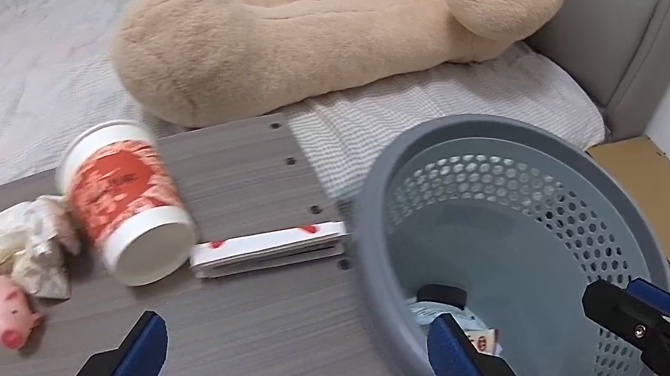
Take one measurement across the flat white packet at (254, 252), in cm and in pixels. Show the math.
Physical size ≈ 9.0 cm
Edges: (190, 264), (346, 236)
Apparent size = √((346 - 190)² + (264 - 236)²) = 158 px
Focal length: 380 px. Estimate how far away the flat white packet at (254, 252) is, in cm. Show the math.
Distance from the camera = focal length × physical size / apparent size = 380 × 9.0 / 158 = 21.6 cm
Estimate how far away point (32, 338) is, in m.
0.183
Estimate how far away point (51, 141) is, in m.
0.453
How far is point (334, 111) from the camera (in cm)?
51.2
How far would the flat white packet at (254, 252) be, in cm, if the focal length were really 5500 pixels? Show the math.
Distance from the camera = focal length × physical size / apparent size = 5500 × 9.0 / 158 = 313.3 cm
